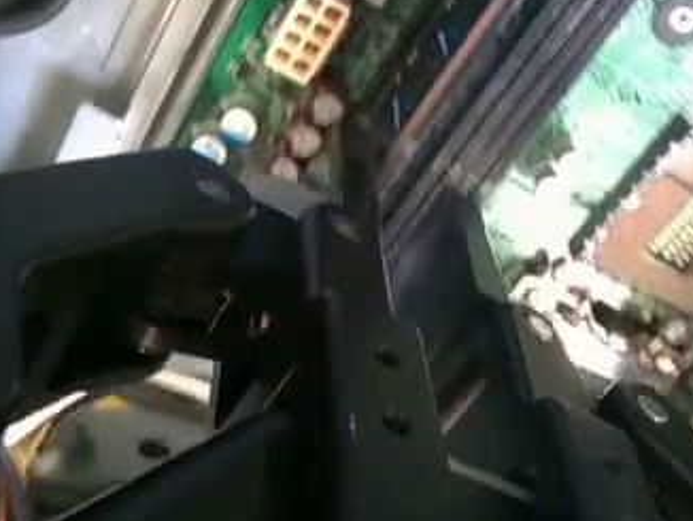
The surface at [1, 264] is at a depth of 3.1 inches.
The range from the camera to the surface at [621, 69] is 7.0 inches.
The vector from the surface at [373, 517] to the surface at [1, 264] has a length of 1.6 inches.
